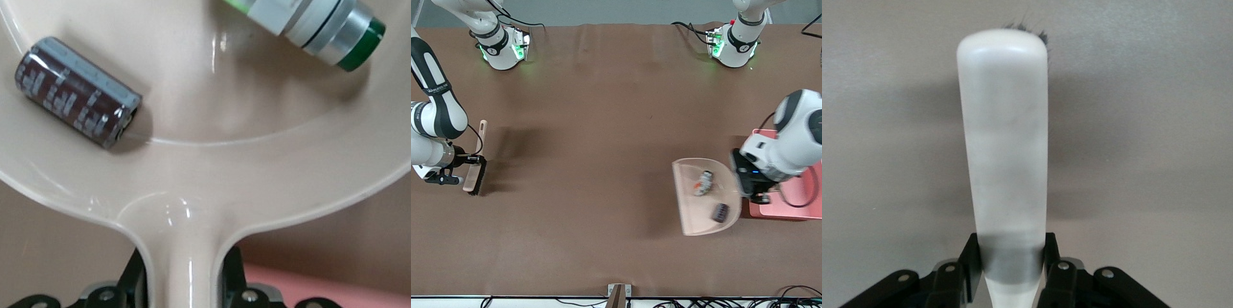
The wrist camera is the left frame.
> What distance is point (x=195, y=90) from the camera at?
18.9 centimeters
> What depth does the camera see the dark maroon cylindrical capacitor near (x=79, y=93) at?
17.4 centimeters
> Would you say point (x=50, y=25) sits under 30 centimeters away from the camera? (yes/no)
yes
